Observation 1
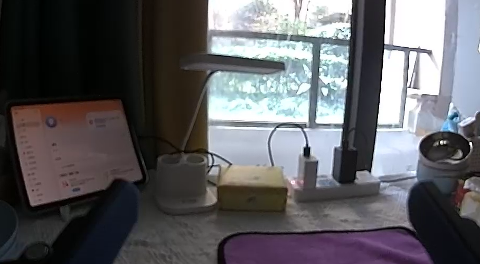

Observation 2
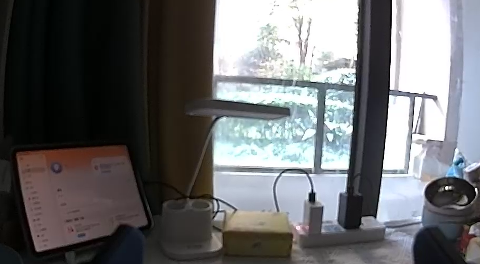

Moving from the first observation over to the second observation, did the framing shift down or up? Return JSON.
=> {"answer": "up"}
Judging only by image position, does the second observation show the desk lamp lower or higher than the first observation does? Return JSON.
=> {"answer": "lower"}
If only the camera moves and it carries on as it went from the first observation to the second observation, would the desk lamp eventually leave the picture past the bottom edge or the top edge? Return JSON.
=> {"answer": "the bottom edge"}
